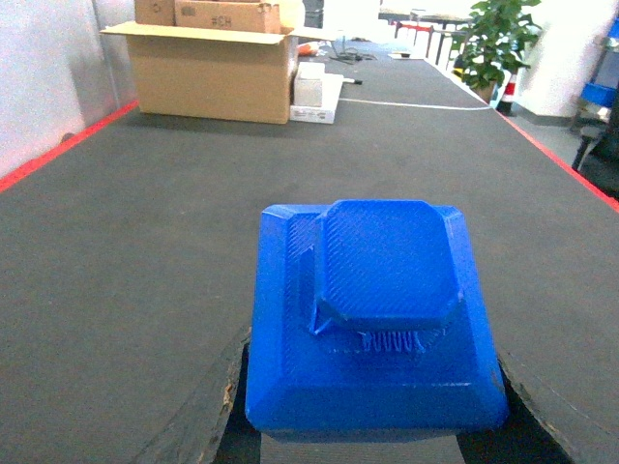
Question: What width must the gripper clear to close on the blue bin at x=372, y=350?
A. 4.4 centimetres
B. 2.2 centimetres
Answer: A

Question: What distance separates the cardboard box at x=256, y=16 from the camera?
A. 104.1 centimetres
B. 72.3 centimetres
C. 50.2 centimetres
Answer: A

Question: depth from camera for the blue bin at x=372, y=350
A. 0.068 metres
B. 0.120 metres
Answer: A

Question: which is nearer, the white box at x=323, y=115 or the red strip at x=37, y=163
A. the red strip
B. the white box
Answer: A

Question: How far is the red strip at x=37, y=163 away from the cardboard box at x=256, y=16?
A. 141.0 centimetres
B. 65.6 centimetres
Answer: B

